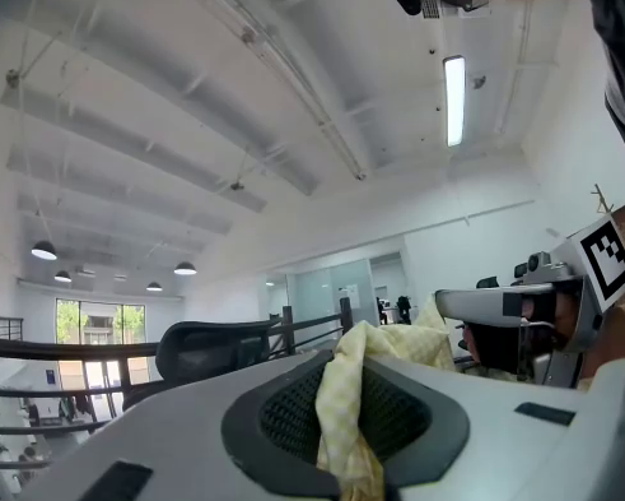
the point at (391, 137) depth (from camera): 2673 mm
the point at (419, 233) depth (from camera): 2913 mm
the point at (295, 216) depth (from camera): 4287 mm
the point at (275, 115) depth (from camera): 2424 mm
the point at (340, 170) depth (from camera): 3589 mm
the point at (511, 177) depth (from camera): 2115 mm
